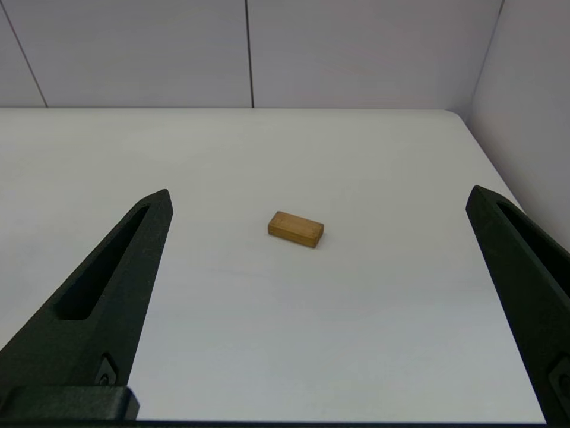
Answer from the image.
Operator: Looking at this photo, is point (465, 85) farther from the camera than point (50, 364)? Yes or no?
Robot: yes
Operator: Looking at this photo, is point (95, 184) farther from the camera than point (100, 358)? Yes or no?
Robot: yes
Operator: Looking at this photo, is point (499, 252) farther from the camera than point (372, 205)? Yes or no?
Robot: no
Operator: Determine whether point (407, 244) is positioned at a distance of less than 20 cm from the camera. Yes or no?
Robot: no
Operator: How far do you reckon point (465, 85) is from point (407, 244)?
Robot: about 39.3 cm
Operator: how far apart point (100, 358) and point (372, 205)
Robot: about 44.3 cm
